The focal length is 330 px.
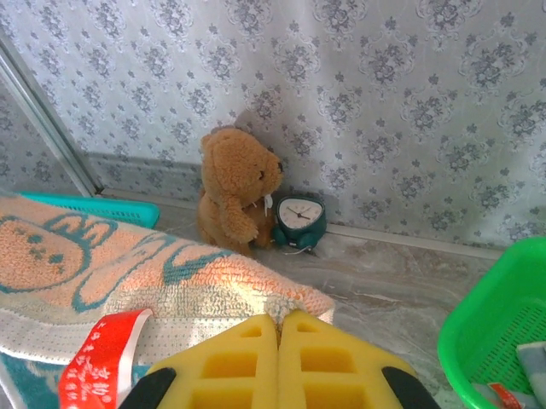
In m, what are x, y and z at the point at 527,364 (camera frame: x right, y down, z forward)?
(0.306, 0.193, 0.399)

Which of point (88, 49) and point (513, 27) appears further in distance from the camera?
point (88, 49)

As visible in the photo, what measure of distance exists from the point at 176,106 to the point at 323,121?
0.844 ft

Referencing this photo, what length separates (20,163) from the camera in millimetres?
667

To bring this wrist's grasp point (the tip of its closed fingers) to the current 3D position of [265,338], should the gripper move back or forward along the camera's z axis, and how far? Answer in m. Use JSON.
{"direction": "back", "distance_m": 0.017}

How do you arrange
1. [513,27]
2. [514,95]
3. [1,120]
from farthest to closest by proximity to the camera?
[1,120] → [514,95] → [513,27]

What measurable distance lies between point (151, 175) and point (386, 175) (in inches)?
19.36

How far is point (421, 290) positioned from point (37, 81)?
78.9 centimetres

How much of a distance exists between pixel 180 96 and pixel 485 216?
20.80 inches

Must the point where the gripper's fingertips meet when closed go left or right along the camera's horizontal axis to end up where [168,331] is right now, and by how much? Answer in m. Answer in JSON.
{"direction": "left", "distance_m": 0.033}

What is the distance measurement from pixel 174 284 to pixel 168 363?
4.5cm

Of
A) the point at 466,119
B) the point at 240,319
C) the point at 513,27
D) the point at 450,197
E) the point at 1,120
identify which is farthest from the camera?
the point at 1,120

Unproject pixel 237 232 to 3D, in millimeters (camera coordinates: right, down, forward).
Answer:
(-50, 37, 457)

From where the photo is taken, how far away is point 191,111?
56.6 centimetres

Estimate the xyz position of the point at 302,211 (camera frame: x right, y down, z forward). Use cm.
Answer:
(5.0, 1.2, 58.6)

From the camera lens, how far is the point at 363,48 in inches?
16.10

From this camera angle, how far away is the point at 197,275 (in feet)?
0.360

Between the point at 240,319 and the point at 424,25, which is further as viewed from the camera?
the point at 424,25

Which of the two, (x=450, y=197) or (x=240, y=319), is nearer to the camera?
(x=240, y=319)

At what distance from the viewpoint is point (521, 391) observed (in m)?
0.389

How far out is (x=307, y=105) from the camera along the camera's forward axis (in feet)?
1.601

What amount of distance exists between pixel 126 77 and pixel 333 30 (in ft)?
1.178

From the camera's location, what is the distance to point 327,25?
40.4cm

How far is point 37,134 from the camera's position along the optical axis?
0.690 metres

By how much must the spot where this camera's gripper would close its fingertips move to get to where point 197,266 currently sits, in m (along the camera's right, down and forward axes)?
(-0.027, -0.015, 0.020)

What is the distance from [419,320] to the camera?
47.2 cm

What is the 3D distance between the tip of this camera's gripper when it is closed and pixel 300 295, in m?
0.012
